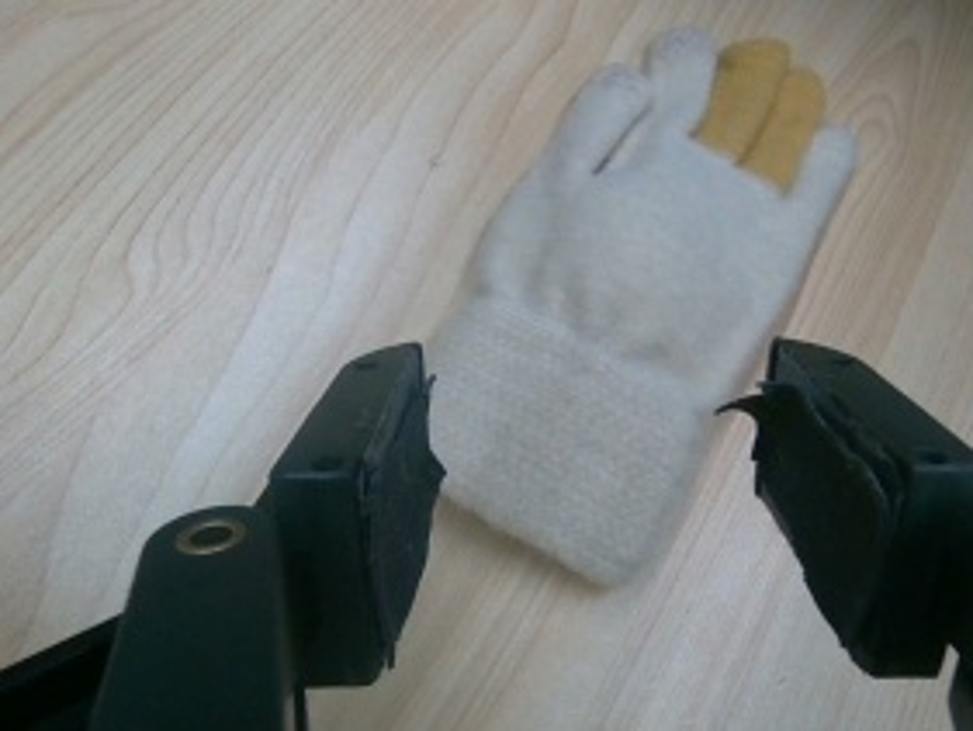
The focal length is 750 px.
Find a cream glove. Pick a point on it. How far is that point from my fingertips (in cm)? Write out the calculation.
Where the fingertips would meet: pixel (580, 383), depth ≈ 10.8 cm
Cream glove: pixel (645, 247), depth ≈ 20.4 cm
Forward = object depth − fingertip depth = 20.4 − 10.8 = 9.6 cm
Right of the fingertips ≈ 2.2 cm
Down from the fingertips ≈ -4.1 cm
Distance = √(forward² + right² + down²) = √(9.6² + 2.2² + (-4.1)²) = 10.7 cm
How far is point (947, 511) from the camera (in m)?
0.077
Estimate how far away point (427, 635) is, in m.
0.184
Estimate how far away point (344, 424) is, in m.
0.087
